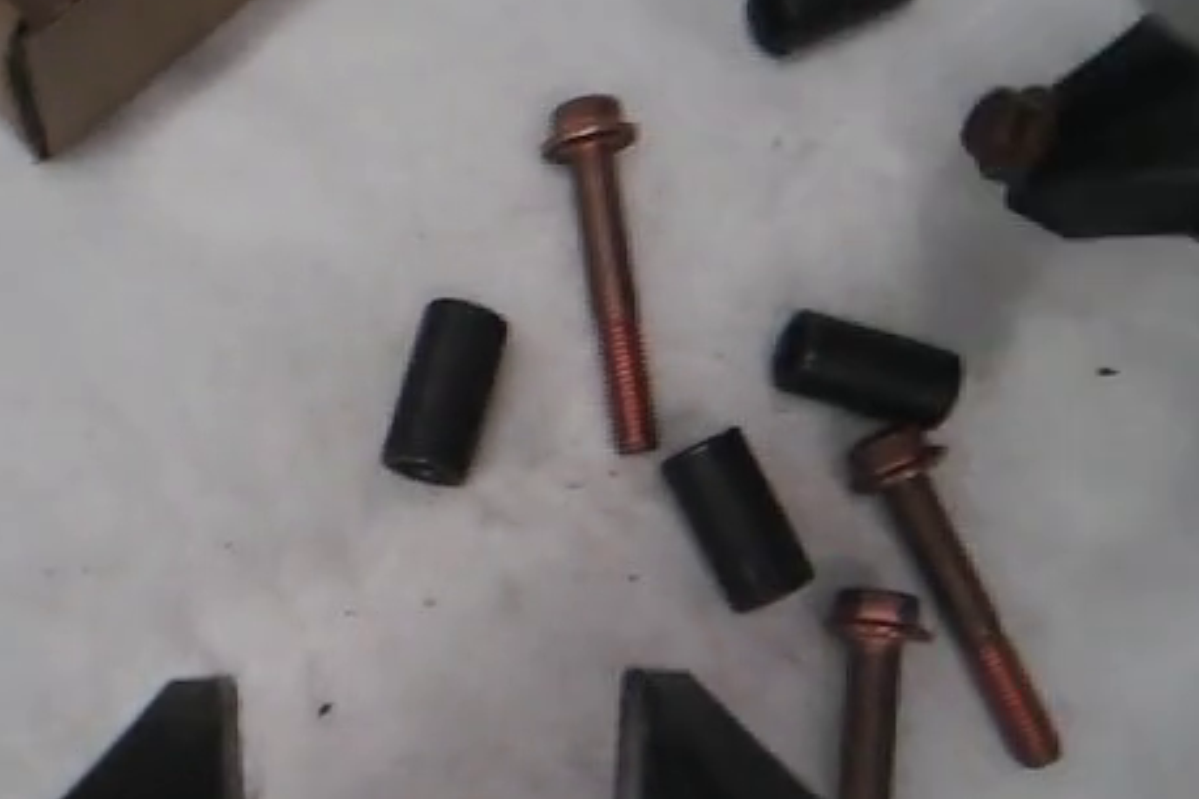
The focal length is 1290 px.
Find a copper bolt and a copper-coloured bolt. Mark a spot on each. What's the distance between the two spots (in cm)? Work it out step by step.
Copper bolt: at (591, 131), depth ~ 26.6 cm
Copper-coloured bolt: at (876, 622), depth ~ 25.8 cm
Offset in the image plane ~ 11.4 cm
Depth offset = 26.6 - 25.8 = 0.8 cm
Straight-line distance = sqrt(offset in the image plane**2 + depth offset**2) = sqrt(11.4**2 + 0.8**2) = 11.4 cm
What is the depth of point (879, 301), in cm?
28.6
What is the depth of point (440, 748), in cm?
24.9
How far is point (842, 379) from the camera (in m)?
0.266
